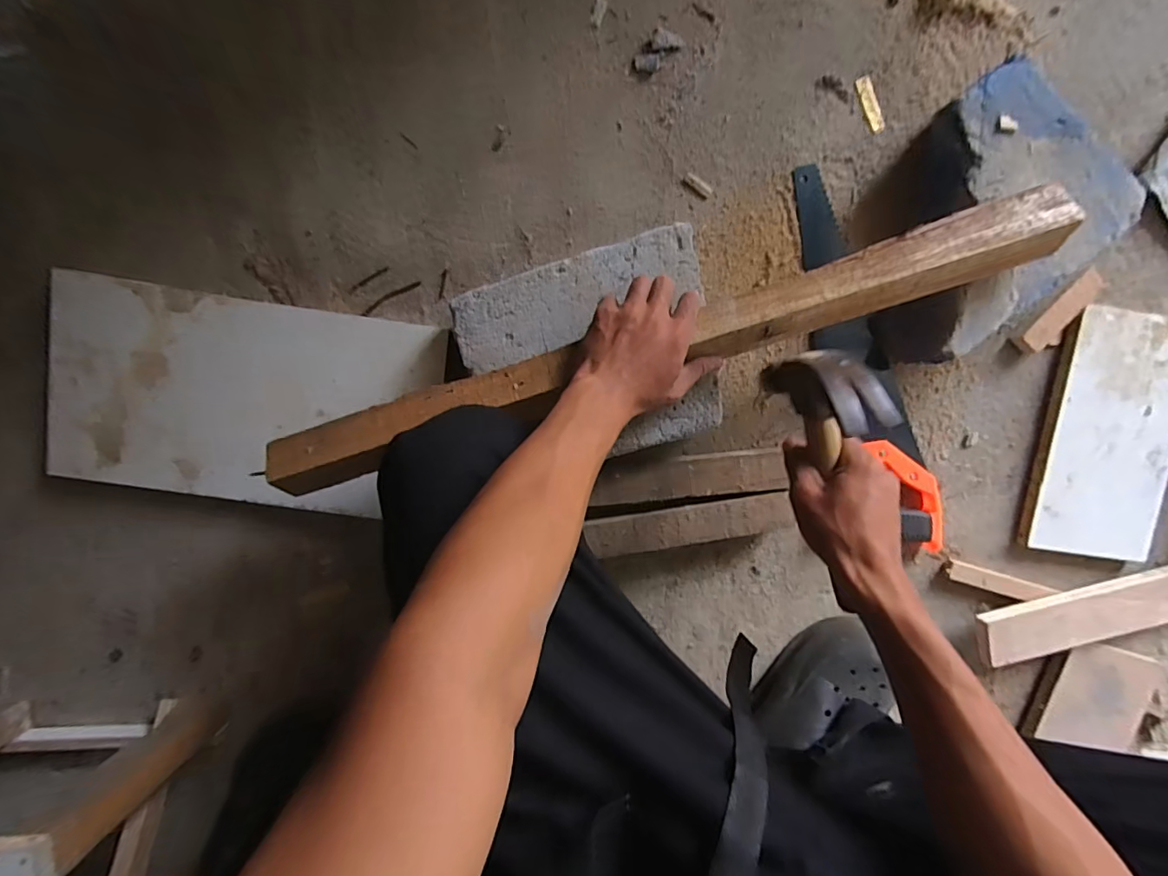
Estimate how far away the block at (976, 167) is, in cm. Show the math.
Opposite edges: (886, 355), (1113, 151)
Real size ≈ 30.9 cm
Size in the image = √((1113 - 886)² + (355 - 151)²) = 305 px
Focal length ≈ 500 px
Distance = focal length · real size / size in the image = 500 · 30.9 / 305 = 50.7 cm
